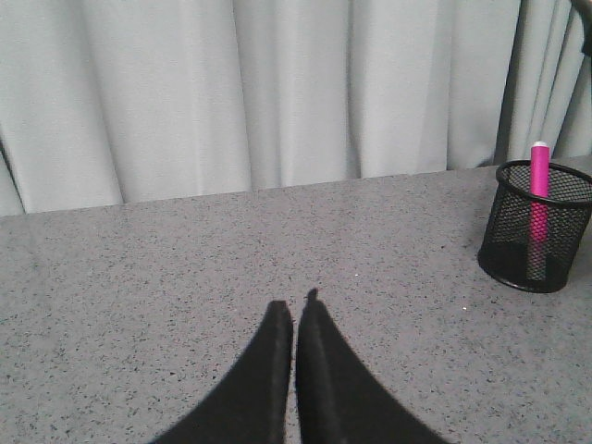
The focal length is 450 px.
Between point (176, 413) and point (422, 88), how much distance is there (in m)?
0.452

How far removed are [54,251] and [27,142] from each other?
12.1cm

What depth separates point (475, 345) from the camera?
0.364 m

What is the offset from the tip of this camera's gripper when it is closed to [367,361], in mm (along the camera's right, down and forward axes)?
(55, 87, 232)

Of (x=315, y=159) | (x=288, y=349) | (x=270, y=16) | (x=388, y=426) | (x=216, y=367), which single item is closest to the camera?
(x=388, y=426)

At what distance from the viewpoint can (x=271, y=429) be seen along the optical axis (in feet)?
0.205

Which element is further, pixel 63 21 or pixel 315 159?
pixel 315 159

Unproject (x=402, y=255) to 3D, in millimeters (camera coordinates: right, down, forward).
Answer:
(109, 53, 467)

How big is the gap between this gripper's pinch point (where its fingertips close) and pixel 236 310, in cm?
28.8

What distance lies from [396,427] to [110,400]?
30.6 centimetres

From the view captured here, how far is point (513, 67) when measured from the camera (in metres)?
0.643

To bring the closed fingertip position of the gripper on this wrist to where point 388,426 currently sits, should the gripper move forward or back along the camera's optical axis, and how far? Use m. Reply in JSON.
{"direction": "back", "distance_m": 0.052}

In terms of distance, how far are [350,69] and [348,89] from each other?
0.078ft

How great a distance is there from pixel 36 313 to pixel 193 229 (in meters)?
0.168

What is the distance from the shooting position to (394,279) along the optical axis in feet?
1.422

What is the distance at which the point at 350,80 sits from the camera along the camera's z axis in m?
0.581

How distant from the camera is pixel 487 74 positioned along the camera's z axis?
0.631 metres

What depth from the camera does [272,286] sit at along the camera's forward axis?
1.381 feet

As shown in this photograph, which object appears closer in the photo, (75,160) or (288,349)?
(288,349)

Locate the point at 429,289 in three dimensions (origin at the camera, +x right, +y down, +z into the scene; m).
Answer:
(0.123, 0.079, 0.422)

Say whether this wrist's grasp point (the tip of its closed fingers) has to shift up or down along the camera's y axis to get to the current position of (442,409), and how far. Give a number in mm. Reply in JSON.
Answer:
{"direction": "down", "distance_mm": 107}

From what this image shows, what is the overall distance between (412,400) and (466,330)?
0.090 m

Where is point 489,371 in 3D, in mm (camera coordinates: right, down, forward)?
(144, 125, 343)

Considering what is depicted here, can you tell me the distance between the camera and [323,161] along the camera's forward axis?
23.62 inches

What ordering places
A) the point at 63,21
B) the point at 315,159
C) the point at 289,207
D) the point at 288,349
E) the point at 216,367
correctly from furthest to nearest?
the point at 315,159 → the point at 289,207 → the point at 63,21 → the point at 216,367 → the point at 288,349

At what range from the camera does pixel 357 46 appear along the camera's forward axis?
55.6 cm
